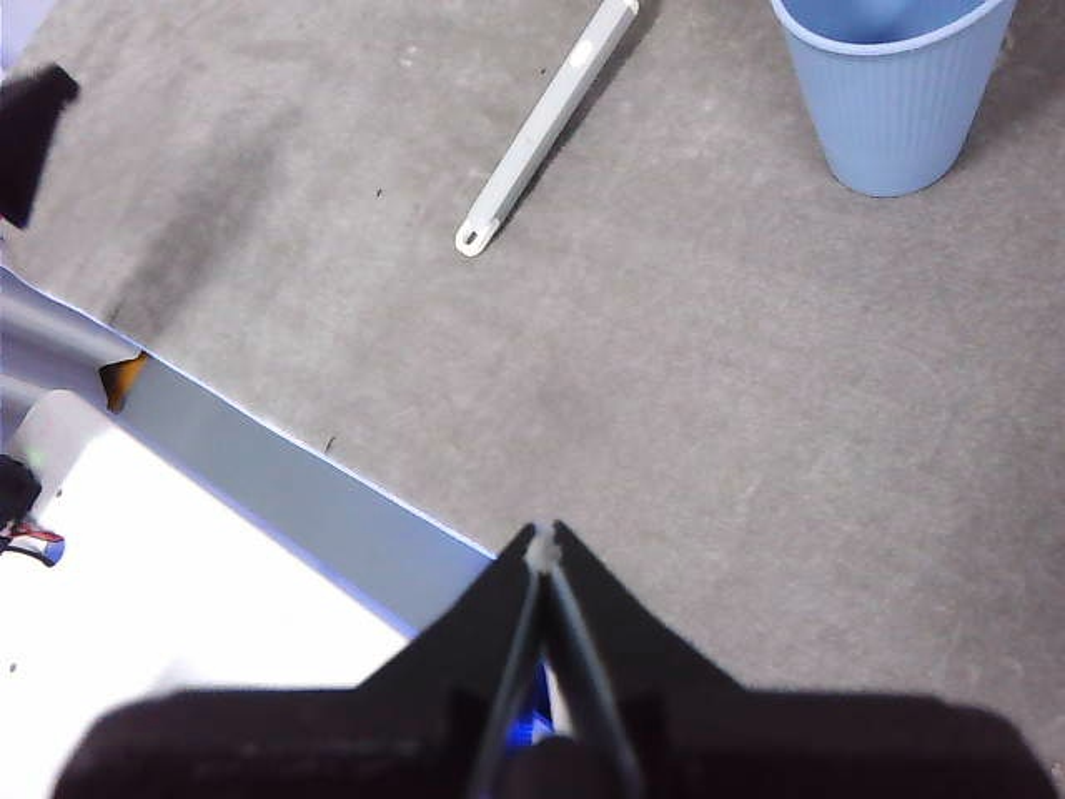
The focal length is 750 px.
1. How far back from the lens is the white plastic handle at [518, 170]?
39.9 cm or so.
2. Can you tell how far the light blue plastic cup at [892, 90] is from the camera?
Somewhere near 25.6 cm.
